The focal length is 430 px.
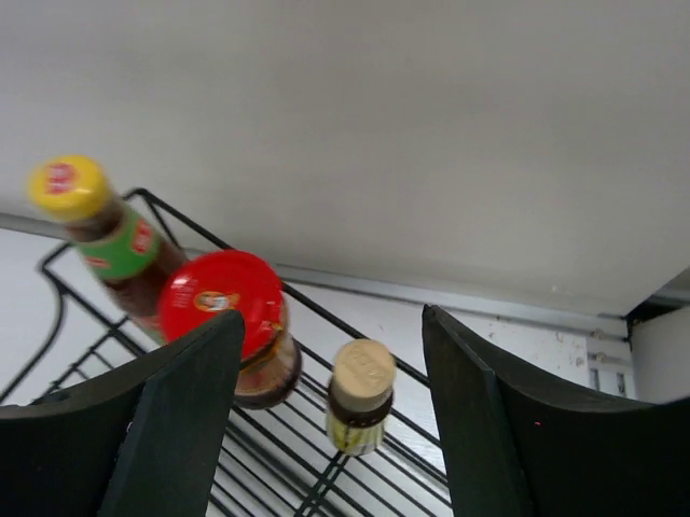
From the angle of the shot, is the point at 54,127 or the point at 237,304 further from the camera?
the point at 54,127

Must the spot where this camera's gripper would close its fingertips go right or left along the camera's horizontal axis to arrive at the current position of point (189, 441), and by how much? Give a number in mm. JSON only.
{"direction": "left", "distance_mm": 32}

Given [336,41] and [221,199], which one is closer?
[336,41]

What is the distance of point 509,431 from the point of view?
69mm

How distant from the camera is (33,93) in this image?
15.29 inches

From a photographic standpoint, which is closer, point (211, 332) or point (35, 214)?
point (211, 332)

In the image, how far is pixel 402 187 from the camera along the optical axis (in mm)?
406

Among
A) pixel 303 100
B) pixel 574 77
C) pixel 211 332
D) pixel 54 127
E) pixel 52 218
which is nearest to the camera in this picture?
pixel 211 332

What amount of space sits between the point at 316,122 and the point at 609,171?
24.4 cm

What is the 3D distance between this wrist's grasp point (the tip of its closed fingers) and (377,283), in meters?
0.404

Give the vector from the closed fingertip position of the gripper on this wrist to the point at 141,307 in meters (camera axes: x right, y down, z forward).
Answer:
(-0.123, 0.010, 0.116)

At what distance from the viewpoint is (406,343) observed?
19.88 inches

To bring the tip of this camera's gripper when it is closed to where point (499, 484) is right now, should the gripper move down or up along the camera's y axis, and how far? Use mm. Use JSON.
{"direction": "down", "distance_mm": 19}

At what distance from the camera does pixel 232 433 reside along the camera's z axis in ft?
1.470

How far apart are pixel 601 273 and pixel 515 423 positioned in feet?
1.544

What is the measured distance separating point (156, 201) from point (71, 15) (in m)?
0.152

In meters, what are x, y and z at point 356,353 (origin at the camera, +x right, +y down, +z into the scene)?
(0.004, 0.042, 0.193)

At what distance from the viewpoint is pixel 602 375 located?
50.2cm

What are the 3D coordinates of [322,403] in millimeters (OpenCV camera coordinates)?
(-26, 155, 465)

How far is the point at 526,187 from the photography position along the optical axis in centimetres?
37.6

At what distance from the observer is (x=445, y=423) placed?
11.3cm

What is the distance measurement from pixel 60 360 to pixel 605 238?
1.985 feet

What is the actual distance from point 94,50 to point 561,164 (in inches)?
15.24

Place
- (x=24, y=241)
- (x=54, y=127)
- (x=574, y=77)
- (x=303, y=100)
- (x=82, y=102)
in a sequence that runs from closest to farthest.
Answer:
(x=574, y=77)
(x=303, y=100)
(x=82, y=102)
(x=54, y=127)
(x=24, y=241)

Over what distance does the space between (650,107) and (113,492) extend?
0.362m

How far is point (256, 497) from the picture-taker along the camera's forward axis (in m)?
0.416

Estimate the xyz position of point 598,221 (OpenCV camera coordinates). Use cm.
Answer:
(23.5, -3.8, 39.5)
